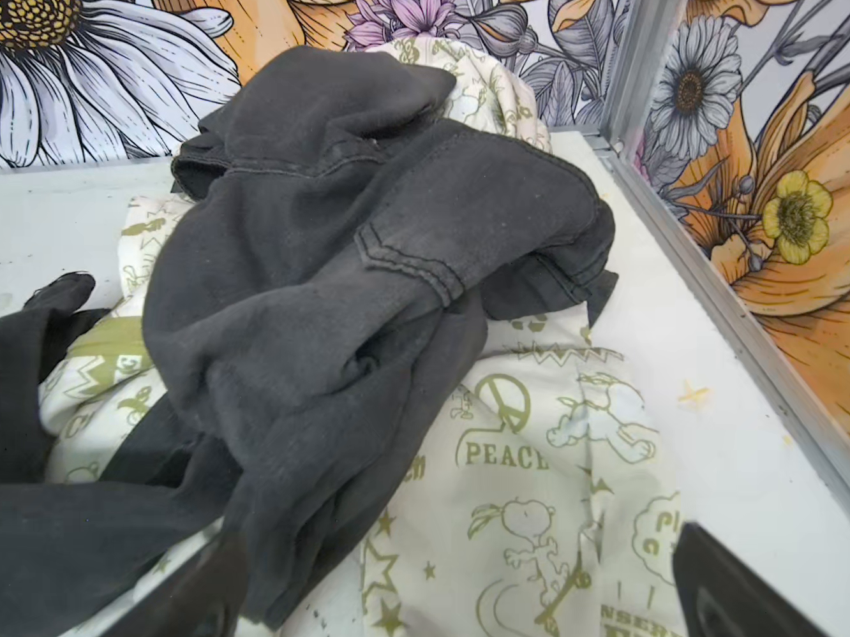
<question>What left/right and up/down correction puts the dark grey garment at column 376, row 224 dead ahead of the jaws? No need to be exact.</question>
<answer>3 cm to the left, 3 cm up</answer>
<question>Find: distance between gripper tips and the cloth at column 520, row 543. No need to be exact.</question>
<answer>About 13 cm</answer>
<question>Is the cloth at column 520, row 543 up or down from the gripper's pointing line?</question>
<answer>Down</answer>
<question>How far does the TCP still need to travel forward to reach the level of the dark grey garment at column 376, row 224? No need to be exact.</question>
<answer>About 12 cm</answer>
